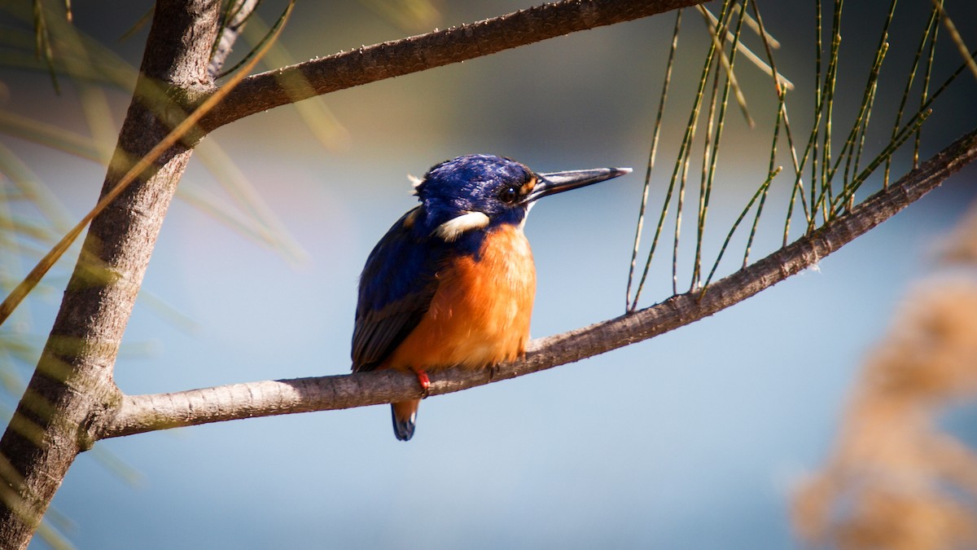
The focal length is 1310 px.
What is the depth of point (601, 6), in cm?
35.1
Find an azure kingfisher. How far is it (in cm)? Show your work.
Position in the image: (455, 272)
Opposite edges: (395, 433), (523, 165)
Size in pixels = √((523 - 395)² + (433 - 165)²) = 297 px
Physical size ≈ 12.5 cm
Distance from the camera = focal length × physical size / size in pixels = 1310 × 12.5 / 297 = 55.1 cm
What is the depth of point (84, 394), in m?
0.360
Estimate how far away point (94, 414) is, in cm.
36.1
